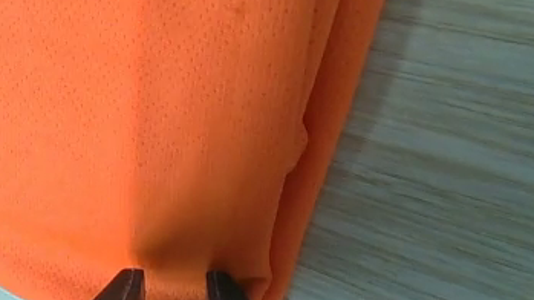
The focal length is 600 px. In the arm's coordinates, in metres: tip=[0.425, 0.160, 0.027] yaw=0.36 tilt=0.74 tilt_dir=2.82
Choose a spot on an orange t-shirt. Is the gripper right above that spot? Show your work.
Orange t-shirt: pixel (80, 57)
Going straight down, the gripper lands at: (171, 281)
Error right in the picture ~ -0.021 m
Error up in the picture ~ 0.054 m
Picture right, in the arm's axes = (cos(yaw), sin(yaw)) = (cos(0.36), sin(0.36)) = (0.936, 0.352)
Picture up, in the arm's axes = (-sin(yaw), cos(yaw)) = (-0.352, 0.936)
Move = error right * picture right + error up * picture up = -0.021 * (0.936, 0.352) + 0.054 * (-0.352, 0.936) = (-0.039, 0.043) m
New position = tip + move = (0.425, 0.160) + (-0.039, 0.043) = (0.386, 0.203) m
Length of the move = sqrt((-0.039)**2 + 0.043**2) = 0.058 m
Lined up (within 0.02 m)? 0.058 >= 0.02, so no
